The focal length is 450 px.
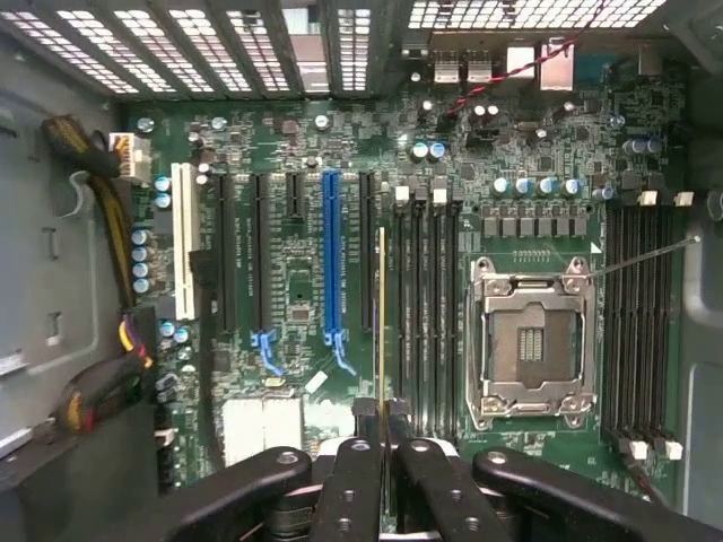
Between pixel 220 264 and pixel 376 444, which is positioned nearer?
pixel 376 444

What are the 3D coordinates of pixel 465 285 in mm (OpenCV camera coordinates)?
(62, 5, 261)

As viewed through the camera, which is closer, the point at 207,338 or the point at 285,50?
the point at 285,50

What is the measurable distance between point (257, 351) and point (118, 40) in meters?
0.17

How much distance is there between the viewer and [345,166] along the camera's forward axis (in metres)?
0.26

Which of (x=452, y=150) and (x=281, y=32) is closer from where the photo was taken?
(x=281, y=32)

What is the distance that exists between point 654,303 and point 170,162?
0.30 m

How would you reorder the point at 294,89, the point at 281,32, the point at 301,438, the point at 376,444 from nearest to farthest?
the point at 376,444 → the point at 281,32 → the point at 294,89 → the point at 301,438

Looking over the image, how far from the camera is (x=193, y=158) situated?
0.832 feet

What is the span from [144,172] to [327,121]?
4.17 inches

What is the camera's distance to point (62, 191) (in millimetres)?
207

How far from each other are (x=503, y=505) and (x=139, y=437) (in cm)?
19.5

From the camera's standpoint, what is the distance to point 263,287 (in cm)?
25.8

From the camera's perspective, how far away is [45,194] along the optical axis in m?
0.20

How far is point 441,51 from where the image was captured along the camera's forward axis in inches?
9.28

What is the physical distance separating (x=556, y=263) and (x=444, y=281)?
0.221 ft

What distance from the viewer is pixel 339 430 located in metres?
0.27

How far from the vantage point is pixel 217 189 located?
0.810 ft

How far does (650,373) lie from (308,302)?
0.685 feet

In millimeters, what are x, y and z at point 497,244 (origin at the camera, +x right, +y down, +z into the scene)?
(80, -19, 260)

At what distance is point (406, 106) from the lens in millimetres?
256

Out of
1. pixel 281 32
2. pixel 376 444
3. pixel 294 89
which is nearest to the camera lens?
pixel 376 444

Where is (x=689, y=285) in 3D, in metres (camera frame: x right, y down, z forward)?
(0.196, 0.005, 0.262)
